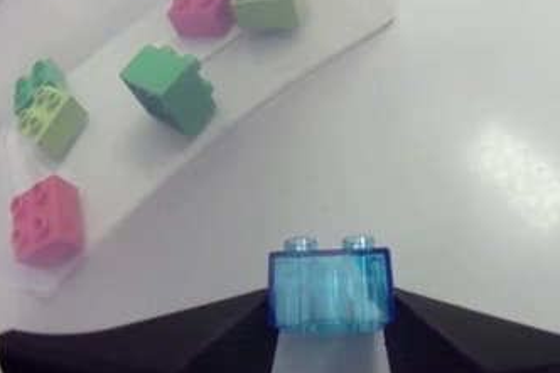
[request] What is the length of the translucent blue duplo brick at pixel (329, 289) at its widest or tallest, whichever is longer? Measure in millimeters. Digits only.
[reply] 32
